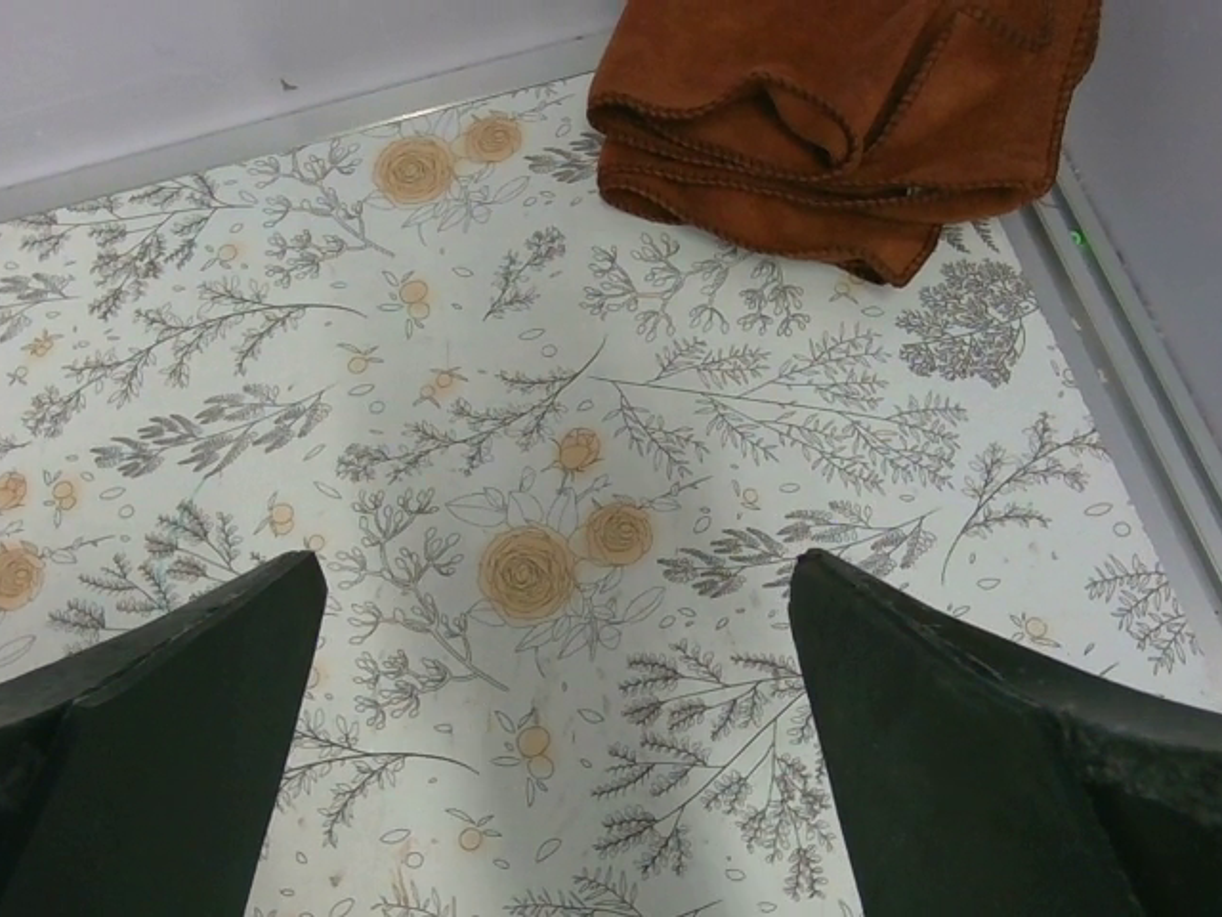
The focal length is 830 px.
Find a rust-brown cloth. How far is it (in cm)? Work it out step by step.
Position in the image: (825, 125)
Opposite edges: (606, 143), (1060, 143)
Size in pixels = 1060 - 606 = 454 px
Physical size ≈ 18.7 cm
Depth = focal length * physical size / size in pixels = 830 * 18.7 / 454 = 34.2 cm
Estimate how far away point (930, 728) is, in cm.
9.4
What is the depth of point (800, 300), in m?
0.364
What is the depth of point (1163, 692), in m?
0.309
